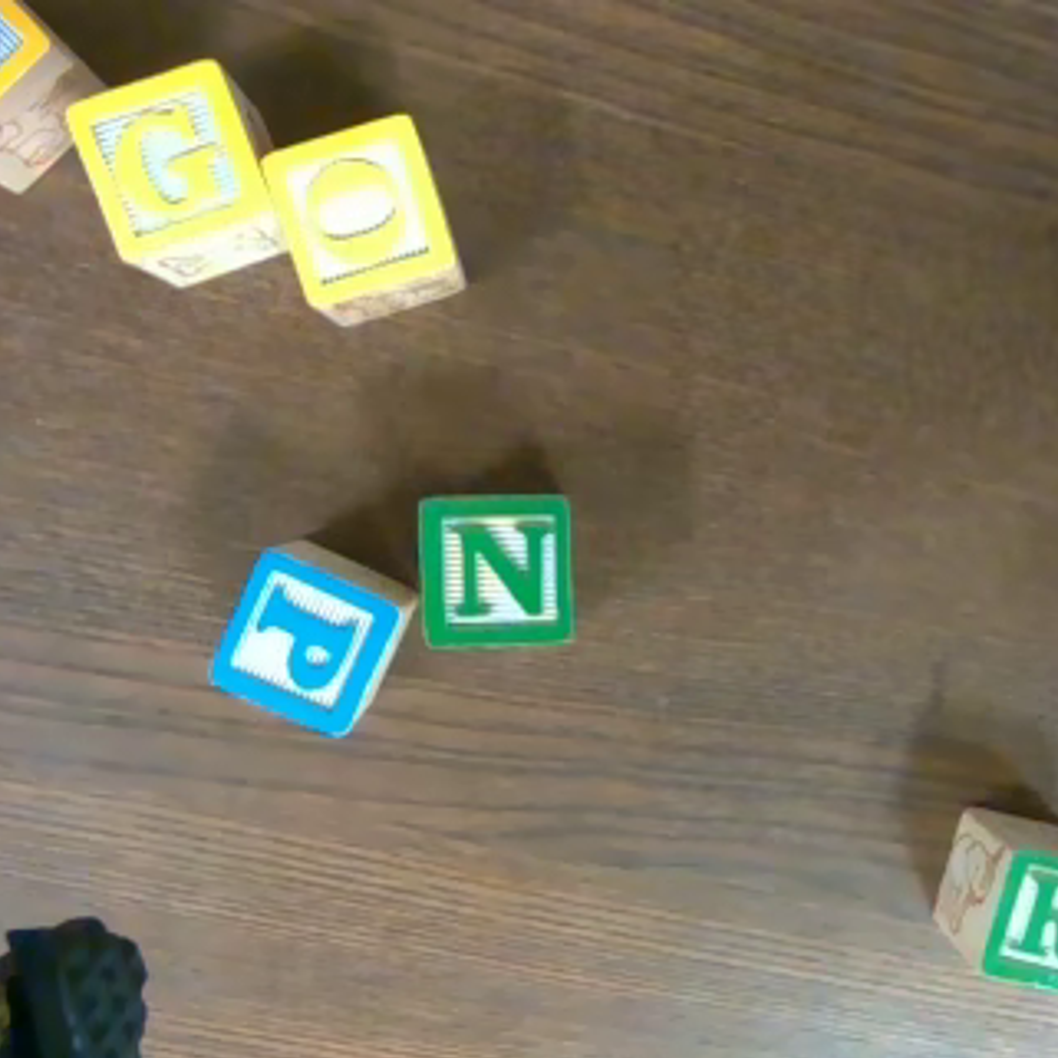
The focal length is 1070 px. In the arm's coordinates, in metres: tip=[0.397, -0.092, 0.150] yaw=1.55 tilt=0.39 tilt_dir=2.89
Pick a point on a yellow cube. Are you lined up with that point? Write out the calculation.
Yellow cube: pixel (351, 182)
Where the gripper would land: (599, 688)
Error right in the image ≈ -0.050 m
Error up in the image ≈ 0.104 m
Image right, in the arm's axes = (cos(yaw), sin(yaw)) = (cos(1.55), sin(1.55)) = (0.021, 1.000)
Image up, in the arm's axes = (-sin(yaw), cos(yaw)) = (-1.000, 0.021)
Move = error right × image right + error up × image up = -0.050 × (0.021, 1.000) + 0.104 × (-1.000, 0.021) = (-0.105, -0.048) m
Target = tip + move = (0.397, -0.092) + (-0.105, -0.048) = (0.292, -0.140) m
Distance to move = √((-0.105)² + (-0.048)²) = 0.115 m
Lined up (within 0.02 m)? 0.115 ≥ 0.02, so no
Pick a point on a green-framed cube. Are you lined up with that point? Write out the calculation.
Green-framed cube: pixel (496, 538)
Where the gripper would land: (599, 688)
Error right in the image ≈ -0.023 m
Error up in the image ≈ 0.036 m
Image right, in the arm's axes = (cos(yaw), sin(yaw)) = (cos(1.55), sin(1.55)) = (0.021, 1.000)
Image up, in the arm's axes = (-sin(yaw), cos(yaw)) = (-1.000, 0.021)
Move = error right × image right + error up × image up = -0.023 × (0.021, 1.000) + 0.036 × (-1.000, 0.021) = (-0.036, -0.022) m
Target = tip + move = (0.397, -0.092) + (-0.036, -0.022) = (0.361, -0.114) m
Distance to move = √((-0.036)² + (-0.022)²) = 0.042 m
Lined up (within 0.02 m)? 0.042 ≥ 0.02, so no
